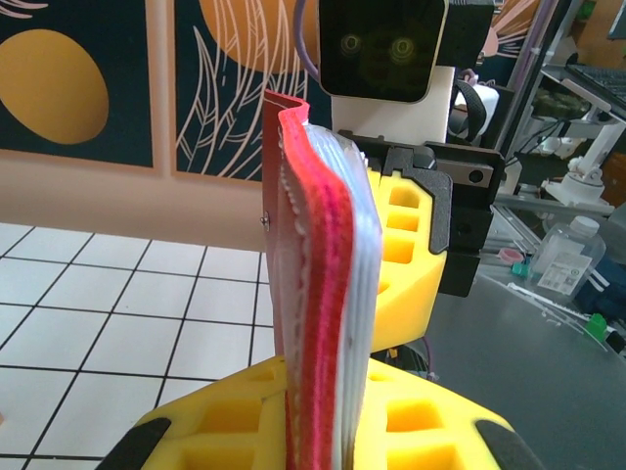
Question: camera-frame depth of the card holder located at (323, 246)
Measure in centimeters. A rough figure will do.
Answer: 5 cm.

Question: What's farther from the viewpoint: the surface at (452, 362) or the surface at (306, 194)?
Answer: The surface at (452, 362).

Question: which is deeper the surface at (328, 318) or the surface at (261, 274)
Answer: The surface at (261, 274).

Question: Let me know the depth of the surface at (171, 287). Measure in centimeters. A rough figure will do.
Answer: 61 cm.

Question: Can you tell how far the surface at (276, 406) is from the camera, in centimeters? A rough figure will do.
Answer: 7 cm.

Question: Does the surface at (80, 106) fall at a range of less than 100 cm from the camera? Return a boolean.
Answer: True

